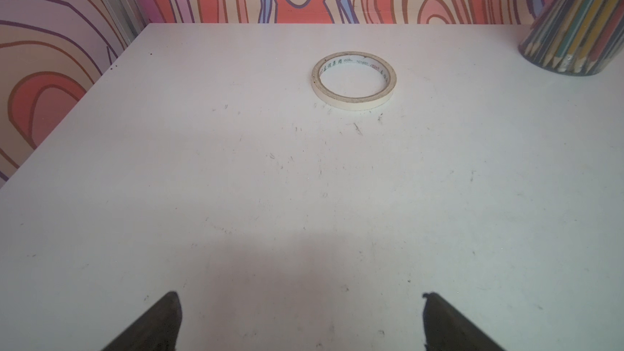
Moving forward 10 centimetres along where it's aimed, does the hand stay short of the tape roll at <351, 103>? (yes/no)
Yes.
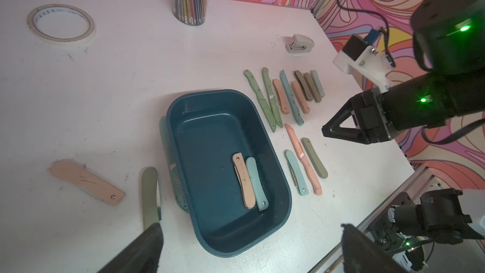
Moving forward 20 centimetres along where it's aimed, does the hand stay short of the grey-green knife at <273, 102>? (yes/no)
Yes.
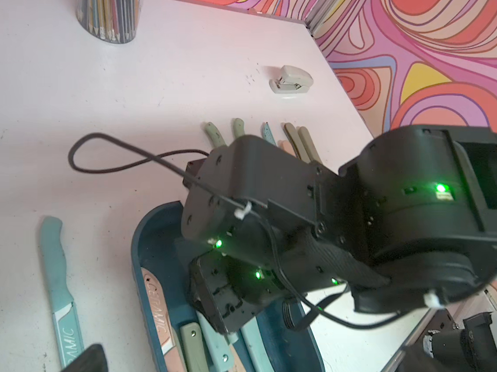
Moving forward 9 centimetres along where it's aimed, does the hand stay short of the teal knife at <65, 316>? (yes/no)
Yes.
